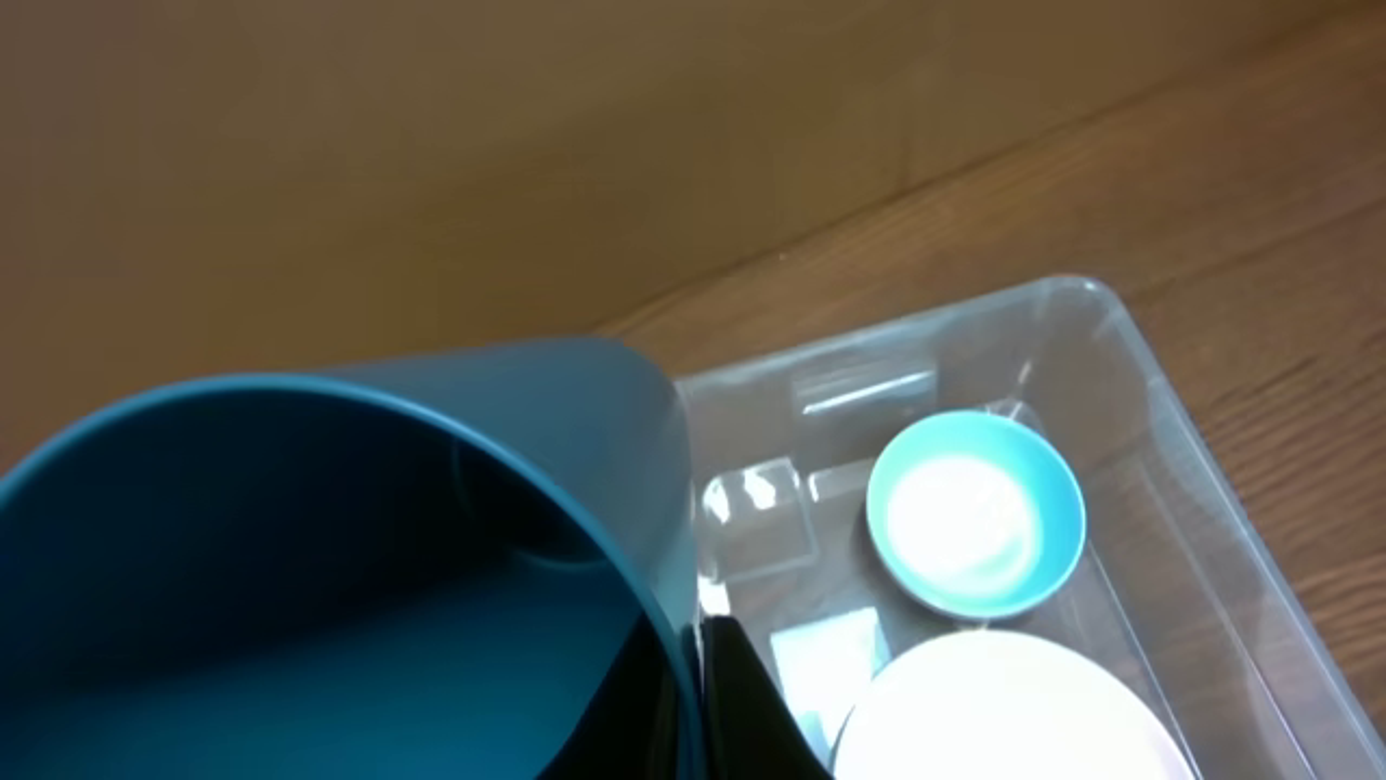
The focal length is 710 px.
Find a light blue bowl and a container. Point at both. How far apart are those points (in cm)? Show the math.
Light blue bowl: at (975, 497), depth ≈ 44.5 cm
Container: at (1177, 607), depth ≈ 42.3 cm
Offset across the image ≈ 13.2 cm
Depth offset = 44.5 − 42.3 = 2.2 cm
Total distance = √(offset across the image² + depth offset²) = √(13.2² + 2.2²) = 13.4 cm
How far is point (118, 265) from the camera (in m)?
0.39
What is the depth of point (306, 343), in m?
0.49
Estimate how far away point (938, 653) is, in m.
0.41
